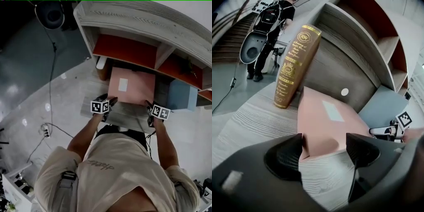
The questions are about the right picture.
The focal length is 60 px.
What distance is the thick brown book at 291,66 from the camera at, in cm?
11.8
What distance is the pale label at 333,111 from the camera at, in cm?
14.6
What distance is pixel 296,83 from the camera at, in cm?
16.6
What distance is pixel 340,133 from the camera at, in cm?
11.0
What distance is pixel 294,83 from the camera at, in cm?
15.1
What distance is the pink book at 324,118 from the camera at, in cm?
12.2
